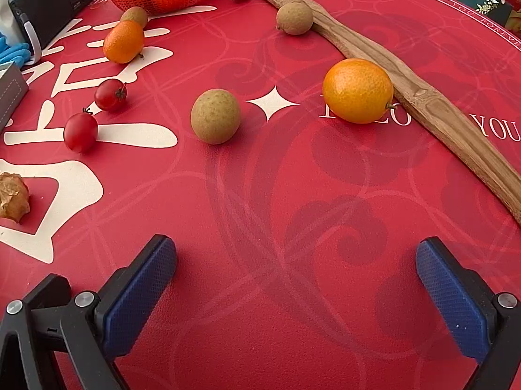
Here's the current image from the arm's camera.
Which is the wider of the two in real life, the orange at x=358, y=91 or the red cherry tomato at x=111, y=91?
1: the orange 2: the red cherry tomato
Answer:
1
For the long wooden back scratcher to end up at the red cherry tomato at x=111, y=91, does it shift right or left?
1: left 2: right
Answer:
1
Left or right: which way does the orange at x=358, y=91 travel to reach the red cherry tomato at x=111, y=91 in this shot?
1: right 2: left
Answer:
2
